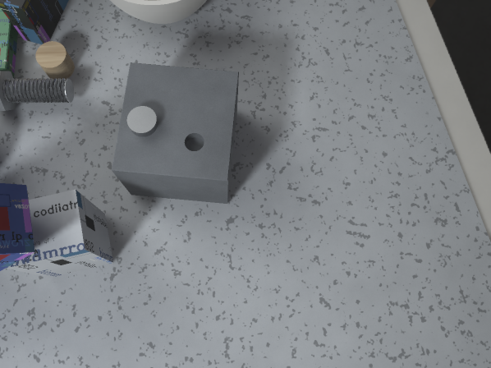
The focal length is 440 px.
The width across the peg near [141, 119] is 2 centimetres.
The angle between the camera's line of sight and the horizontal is 73 degrees.
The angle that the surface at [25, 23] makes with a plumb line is 0 degrees.
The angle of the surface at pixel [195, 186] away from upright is 0 degrees.
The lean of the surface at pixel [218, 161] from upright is 90 degrees.
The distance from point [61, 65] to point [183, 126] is 14 centimetres.
